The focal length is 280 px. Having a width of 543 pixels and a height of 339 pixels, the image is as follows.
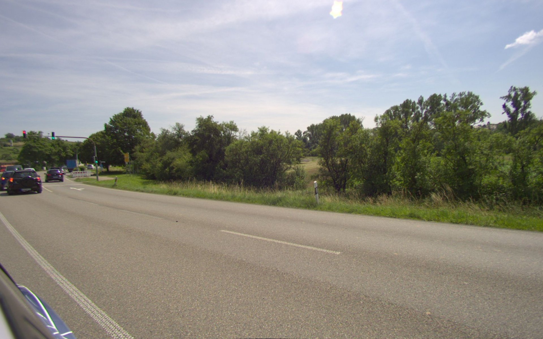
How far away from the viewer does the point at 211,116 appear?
31235 mm

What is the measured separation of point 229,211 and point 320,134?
37.4ft

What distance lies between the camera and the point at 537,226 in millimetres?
6530

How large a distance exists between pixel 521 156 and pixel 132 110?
226 feet

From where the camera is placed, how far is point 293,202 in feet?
36.8

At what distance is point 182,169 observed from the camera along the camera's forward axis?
3425 cm

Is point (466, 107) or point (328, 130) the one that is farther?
point (328, 130)

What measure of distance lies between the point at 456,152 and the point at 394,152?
3.20 meters

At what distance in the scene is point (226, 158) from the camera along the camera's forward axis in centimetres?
2494

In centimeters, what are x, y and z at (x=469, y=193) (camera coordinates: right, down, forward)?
(1015, 119, 1414)

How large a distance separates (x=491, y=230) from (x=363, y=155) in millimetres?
10855

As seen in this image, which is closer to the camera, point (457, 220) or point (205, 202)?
point (457, 220)

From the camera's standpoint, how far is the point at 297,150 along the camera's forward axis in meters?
23.3

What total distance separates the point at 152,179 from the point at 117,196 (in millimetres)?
26546

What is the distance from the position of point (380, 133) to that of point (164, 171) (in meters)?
27.0

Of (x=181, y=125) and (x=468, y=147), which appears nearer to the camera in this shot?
(x=468, y=147)

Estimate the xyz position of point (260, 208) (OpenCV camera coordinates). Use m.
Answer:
(-0.27, 1.48, 10.65)

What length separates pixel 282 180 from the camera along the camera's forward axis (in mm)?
21967

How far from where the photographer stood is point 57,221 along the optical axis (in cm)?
874

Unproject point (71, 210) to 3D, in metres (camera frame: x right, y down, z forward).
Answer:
(-7.87, 1.62, 11.33)

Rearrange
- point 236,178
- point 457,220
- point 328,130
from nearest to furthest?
point 457,220 → point 328,130 → point 236,178

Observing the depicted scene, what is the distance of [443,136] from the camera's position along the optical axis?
14646 millimetres

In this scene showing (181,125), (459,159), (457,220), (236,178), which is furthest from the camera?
(181,125)
